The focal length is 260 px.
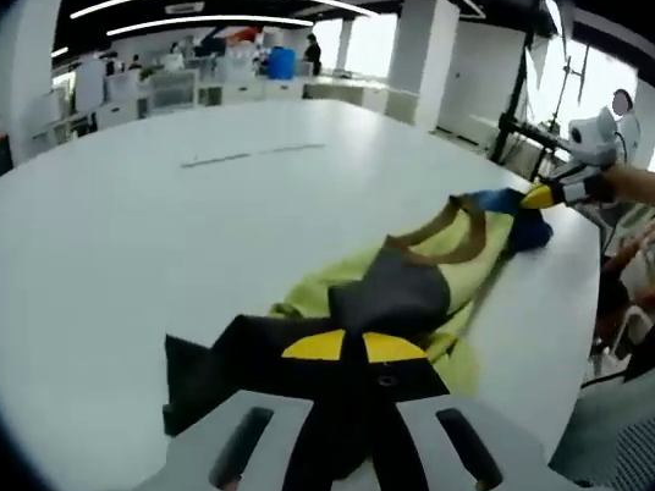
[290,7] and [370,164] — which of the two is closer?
[370,164]

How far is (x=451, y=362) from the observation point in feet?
0.48

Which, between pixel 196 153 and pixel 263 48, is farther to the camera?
pixel 263 48

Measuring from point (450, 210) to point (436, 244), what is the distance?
66mm

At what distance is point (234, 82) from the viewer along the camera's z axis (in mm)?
1834

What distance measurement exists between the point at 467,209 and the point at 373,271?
0.15 meters

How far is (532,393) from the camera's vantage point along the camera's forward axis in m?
0.13

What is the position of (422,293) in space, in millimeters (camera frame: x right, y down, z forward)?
(64, 34, 168)

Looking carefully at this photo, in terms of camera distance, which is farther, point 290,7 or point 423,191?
point 290,7

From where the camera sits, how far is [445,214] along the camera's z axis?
26.9cm

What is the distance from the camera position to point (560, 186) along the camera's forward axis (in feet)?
0.73

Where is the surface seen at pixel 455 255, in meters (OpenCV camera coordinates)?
(0.114, 0.011, 0.214)

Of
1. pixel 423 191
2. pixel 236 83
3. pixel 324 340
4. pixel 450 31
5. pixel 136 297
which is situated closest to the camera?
pixel 324 340

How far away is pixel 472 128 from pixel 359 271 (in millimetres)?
5123

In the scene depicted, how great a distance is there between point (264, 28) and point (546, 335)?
289.52 inches

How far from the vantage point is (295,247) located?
0.839 feet

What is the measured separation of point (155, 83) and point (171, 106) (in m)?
0.26

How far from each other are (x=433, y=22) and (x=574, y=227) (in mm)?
4331

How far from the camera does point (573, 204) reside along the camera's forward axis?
217 millimetres

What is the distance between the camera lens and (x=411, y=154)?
535 millimetres

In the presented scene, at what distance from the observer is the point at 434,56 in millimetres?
3146

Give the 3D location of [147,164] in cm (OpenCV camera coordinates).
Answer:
(-34.9, -14.3, 39.0)

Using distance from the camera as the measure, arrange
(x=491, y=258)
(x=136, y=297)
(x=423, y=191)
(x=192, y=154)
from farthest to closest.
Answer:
1. (x=192, y=154)
2. (x=423, y=191)
3. (x=491, y=258)
4. (x=136, y=297)
